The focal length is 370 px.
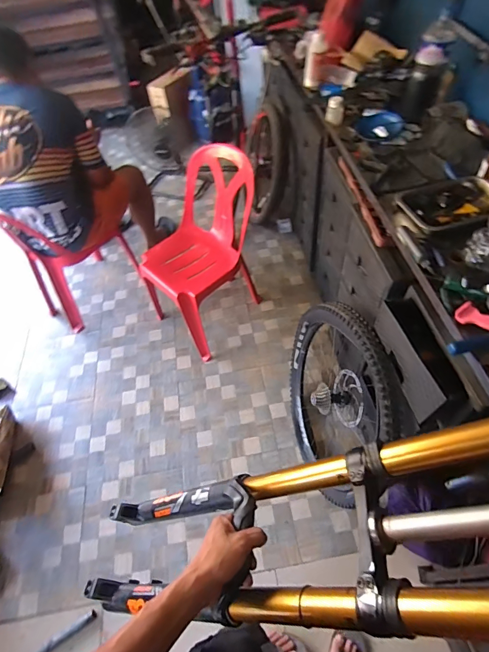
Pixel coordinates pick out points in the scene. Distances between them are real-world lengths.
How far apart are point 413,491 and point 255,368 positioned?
821mm

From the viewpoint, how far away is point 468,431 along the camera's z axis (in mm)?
413

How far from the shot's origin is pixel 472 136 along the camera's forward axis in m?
1.087

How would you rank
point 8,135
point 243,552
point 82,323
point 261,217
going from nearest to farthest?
point 243,552 → point 8,135 → point 82,323 → point 261,217

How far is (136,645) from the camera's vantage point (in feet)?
1.333

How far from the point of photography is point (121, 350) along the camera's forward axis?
1.872 metres

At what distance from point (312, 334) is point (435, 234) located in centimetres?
64.3

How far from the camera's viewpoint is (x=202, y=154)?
1481 mm

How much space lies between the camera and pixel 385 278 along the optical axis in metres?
1.047

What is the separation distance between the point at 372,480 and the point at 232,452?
1.121m

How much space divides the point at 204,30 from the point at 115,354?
1.412m

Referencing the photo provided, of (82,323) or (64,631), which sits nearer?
(64,631)

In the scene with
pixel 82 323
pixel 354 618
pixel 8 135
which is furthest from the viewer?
pixel 82 323

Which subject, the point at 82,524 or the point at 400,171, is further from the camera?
the point at 82,524

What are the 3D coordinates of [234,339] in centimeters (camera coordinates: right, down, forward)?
(-5.0, 6.7, 183.3)

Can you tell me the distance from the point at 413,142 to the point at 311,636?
159.0cm

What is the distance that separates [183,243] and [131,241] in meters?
0.733

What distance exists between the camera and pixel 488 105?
41.95 inches

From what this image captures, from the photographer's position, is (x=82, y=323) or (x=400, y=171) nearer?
(x=400, y=171)

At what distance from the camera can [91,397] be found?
1.716m

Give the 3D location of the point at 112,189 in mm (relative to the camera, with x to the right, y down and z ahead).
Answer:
(-612, -636, 1702)

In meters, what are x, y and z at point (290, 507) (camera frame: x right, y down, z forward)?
(0.172, 0.675, 1.364)

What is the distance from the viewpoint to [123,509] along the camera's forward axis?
2.625 ft
